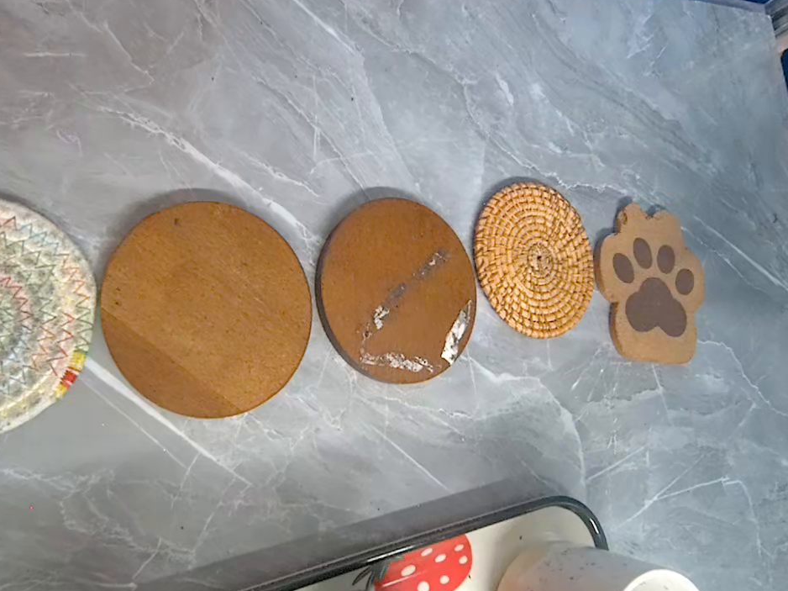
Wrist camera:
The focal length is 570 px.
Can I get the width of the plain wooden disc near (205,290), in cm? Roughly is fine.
11 cm

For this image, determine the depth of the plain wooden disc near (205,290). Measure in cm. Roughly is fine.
30 cm

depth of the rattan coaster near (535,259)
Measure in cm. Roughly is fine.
41 cm

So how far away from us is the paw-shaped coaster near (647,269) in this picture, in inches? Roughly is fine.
18 in

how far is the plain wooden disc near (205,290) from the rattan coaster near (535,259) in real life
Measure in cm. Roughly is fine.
23 cm

